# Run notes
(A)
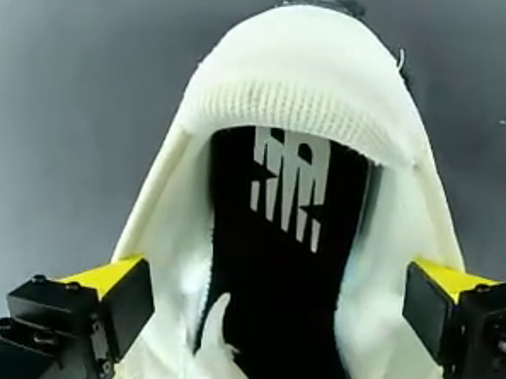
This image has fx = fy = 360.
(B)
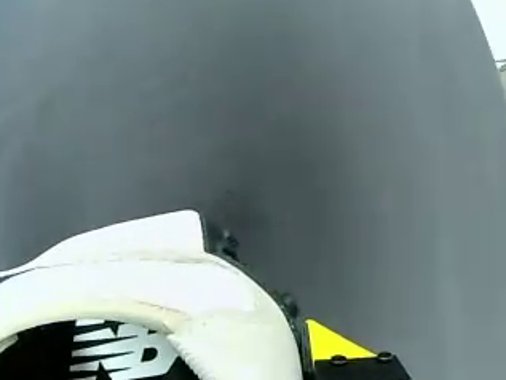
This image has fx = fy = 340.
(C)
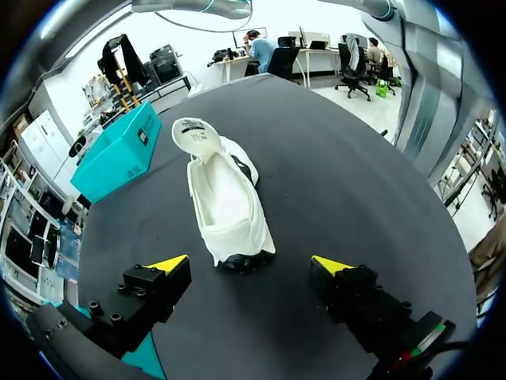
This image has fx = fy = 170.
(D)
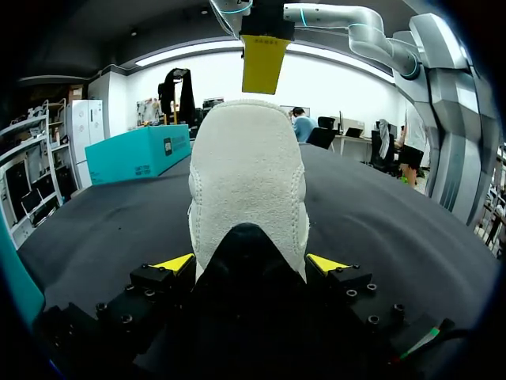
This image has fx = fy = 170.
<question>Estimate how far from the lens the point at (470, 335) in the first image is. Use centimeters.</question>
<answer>approximately 6 centimetres</answer>
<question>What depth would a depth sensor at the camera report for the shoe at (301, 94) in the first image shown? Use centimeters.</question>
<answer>approximately 8 centimetres</answer>
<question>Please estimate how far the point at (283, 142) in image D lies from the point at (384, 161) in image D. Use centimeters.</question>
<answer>approximately 292 centimetres</answer>
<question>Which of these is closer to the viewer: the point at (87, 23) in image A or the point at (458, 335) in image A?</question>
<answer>the point at (458, 335) in image A</answer>
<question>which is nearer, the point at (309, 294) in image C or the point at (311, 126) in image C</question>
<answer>the point at (309, 294) in image C</answer>
